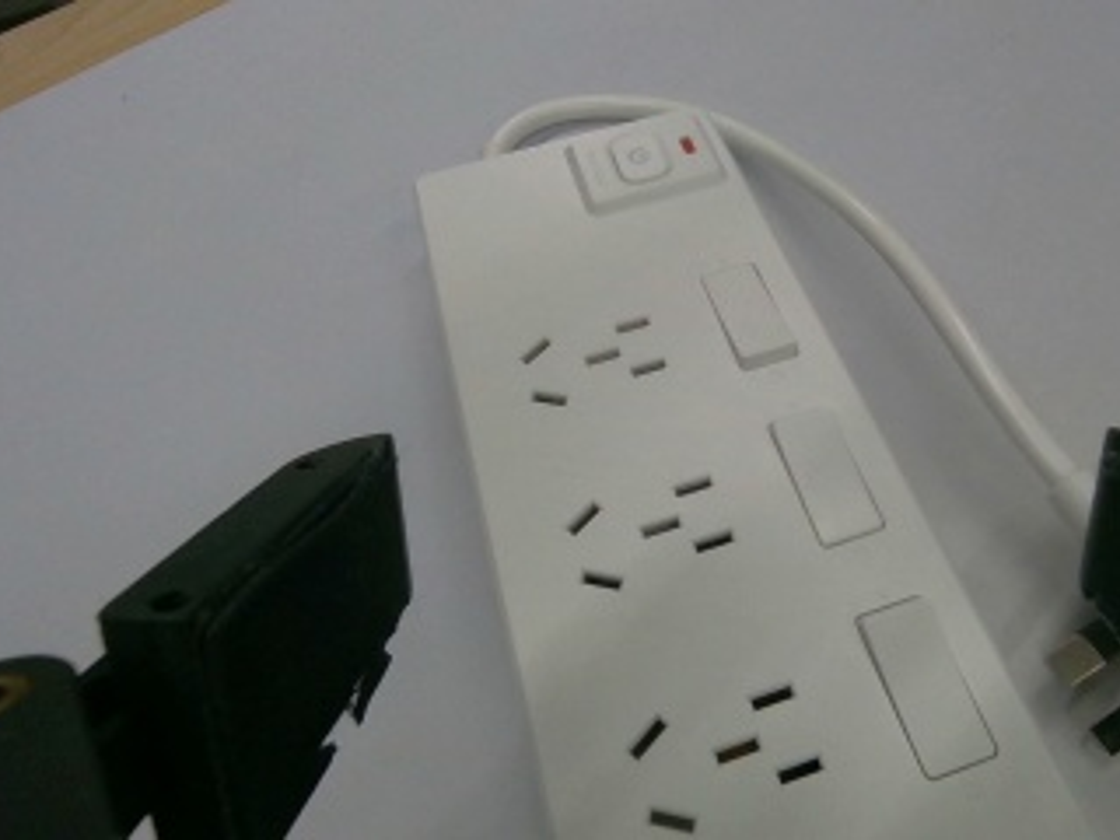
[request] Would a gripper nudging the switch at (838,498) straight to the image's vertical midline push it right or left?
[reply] Left
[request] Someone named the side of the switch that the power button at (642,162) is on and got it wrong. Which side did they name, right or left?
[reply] Right
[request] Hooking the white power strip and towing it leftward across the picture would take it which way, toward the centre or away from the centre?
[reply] Toward the centre
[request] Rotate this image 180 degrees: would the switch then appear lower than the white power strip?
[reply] Yes
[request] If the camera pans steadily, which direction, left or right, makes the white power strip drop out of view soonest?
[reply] Left
